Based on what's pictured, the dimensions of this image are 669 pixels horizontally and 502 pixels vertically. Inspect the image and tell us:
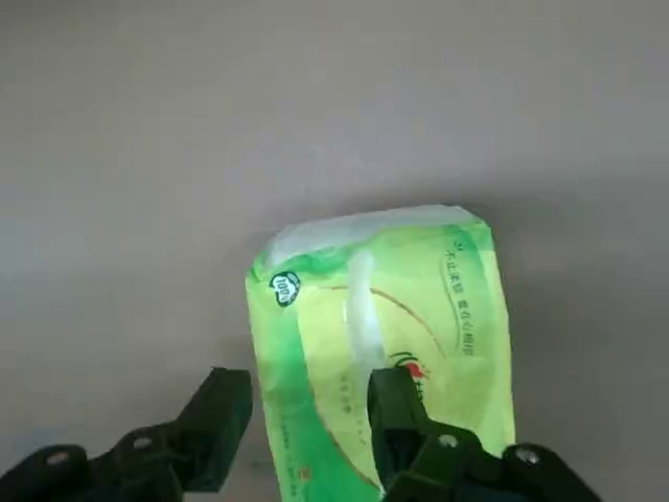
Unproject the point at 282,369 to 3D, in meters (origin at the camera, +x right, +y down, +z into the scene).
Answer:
(-0.023, 0.048, 0.168)

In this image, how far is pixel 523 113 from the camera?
0.190 metres

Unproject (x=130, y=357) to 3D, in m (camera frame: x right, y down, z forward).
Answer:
(-0.126, 0.062, 0.243)

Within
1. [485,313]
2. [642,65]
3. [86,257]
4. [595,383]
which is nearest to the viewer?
[485,313]

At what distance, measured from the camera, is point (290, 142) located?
0.210m

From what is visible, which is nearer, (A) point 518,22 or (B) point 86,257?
(A) point 518,22

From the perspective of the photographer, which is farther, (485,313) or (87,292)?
(87,292)

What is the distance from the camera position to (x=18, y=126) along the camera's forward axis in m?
0.236

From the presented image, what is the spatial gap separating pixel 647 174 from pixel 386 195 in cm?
12.0

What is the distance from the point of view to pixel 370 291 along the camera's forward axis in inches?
6.11

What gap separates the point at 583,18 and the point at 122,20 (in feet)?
0.758

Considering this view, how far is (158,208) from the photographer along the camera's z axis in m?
0.228

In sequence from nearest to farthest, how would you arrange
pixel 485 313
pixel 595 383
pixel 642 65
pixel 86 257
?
pixel 485 313 → pixel 642 65 → pixel 595 383 → pixel 86 257

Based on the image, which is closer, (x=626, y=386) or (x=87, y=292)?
(x=626, y=386)

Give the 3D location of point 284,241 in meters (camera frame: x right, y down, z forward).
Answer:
(-0.023, -0.006, 0.178)

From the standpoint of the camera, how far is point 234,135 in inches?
8.46

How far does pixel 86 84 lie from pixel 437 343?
0.233 metres

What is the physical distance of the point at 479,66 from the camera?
0.190m

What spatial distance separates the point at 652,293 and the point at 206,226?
0.228m

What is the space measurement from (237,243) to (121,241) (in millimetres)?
72

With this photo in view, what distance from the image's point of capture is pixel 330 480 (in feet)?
0.552

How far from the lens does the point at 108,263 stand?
0.780 feet

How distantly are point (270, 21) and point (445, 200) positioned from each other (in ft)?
0.417
